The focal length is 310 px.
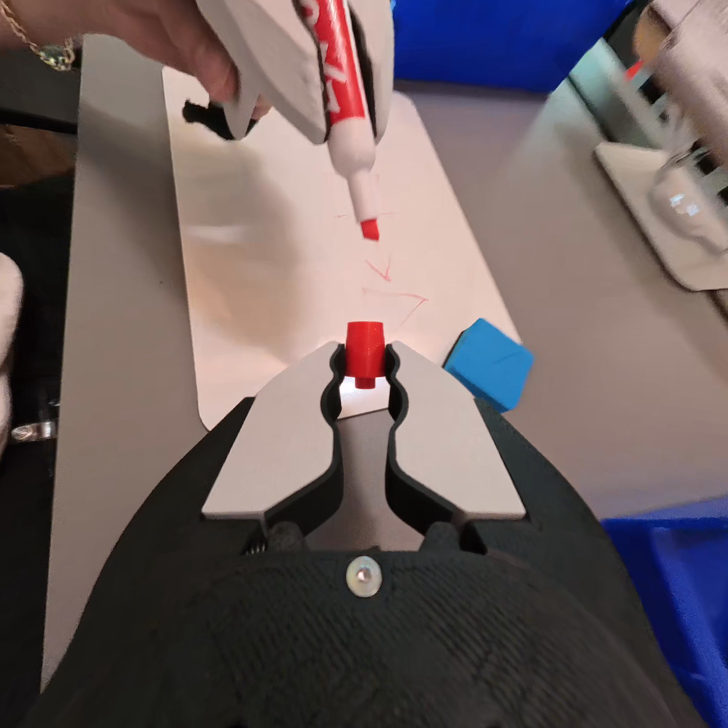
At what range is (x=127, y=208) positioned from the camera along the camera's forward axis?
197 millimetres

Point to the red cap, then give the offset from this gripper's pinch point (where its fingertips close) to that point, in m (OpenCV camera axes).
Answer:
(364, 349), offset (0.000, 0.001, -0.020)

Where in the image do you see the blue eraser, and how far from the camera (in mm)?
(488, 366), 200 mm

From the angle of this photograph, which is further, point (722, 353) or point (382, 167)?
point (722, 353)

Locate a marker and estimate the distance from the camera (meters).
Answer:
[346, 118], 0.102 meters

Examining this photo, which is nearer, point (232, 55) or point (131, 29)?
point (232, 55)

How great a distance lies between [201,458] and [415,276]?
205 mm

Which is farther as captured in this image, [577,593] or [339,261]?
[339,261]

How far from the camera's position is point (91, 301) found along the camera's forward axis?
0.171m

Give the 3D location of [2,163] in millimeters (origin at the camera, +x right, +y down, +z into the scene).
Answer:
(-813, -451, 687)

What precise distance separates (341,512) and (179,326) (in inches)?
5.55

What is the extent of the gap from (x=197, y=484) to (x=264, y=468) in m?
0.015

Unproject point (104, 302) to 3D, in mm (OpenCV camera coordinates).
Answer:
(-147, -35, 173)

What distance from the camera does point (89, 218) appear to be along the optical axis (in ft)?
0.616

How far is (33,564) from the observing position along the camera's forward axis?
0.600 feet

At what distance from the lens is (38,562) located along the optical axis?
0.603 feet

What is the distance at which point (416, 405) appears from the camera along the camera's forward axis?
9.2 cm

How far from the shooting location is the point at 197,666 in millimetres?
41

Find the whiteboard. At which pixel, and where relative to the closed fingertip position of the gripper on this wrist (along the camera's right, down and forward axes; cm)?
[252,275], offset (-7.4, -5.1, 5.8)

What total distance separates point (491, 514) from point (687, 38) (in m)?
0.482

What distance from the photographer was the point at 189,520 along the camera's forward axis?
6.2 cm
